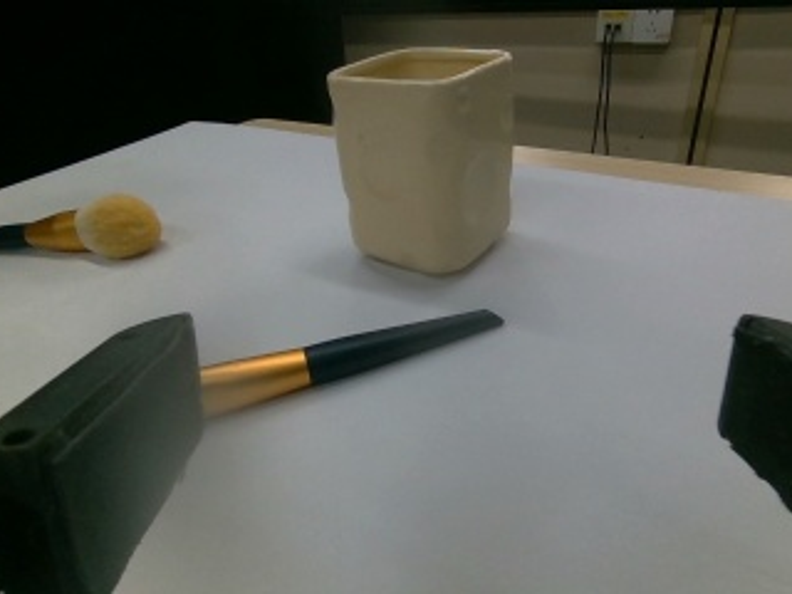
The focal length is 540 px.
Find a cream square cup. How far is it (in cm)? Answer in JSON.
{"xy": [424, 100], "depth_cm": 24.9}
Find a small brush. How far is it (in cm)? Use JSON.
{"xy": [115, 228], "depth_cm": 35.1}
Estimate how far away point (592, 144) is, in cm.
147.7
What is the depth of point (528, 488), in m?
0.188
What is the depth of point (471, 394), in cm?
22.9
